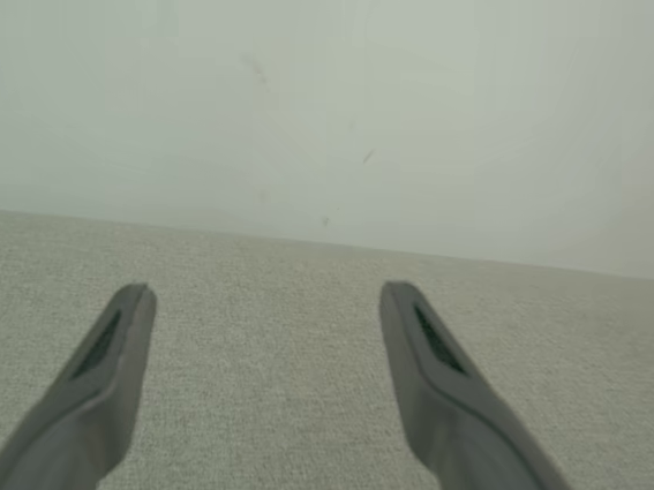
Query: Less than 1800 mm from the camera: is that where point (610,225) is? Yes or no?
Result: yes
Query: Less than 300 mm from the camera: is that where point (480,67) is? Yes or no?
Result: no
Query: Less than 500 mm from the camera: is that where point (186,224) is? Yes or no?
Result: no
